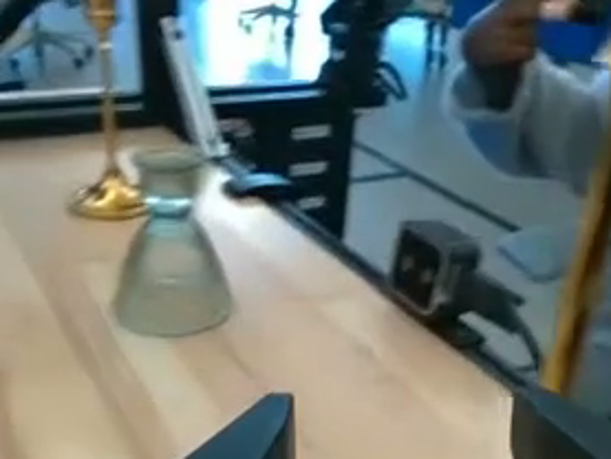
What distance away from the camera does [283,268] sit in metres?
0.49

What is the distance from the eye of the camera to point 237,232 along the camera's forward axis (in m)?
0.54

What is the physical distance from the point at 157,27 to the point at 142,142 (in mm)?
112

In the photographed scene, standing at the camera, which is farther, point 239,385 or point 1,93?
point 1,93

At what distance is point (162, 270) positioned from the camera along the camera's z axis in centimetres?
39.5

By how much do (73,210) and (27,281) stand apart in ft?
0.39

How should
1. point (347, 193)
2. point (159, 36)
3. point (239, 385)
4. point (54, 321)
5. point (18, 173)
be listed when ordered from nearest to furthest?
point (239, 385) → point (54, 321) → point (18, 173) → point (159, 36) → point (347, 193)

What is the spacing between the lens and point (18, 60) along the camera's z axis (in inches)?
27.07

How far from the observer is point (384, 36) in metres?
0.85

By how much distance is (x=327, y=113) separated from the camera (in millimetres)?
852

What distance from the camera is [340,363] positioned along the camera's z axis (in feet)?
1.26

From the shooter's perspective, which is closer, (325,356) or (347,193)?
(325,356)

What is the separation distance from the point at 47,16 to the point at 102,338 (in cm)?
39.9

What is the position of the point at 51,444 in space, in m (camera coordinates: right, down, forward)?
(-0.112, 0.095, 0.312)

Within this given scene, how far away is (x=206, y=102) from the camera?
72.2cm

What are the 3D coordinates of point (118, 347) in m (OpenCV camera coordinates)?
(-0.101, 0.064, 0.387)

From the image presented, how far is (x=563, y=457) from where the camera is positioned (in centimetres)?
8.3

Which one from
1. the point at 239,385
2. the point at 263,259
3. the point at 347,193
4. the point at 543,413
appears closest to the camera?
the point at 543,413

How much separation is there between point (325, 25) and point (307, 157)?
0.493ft

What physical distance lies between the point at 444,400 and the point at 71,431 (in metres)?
0.18

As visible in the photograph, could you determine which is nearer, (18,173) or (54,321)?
(54,321)

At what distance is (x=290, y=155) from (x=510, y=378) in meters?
0.51

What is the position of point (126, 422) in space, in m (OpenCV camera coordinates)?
(-0.083, 0.090, 0.329)
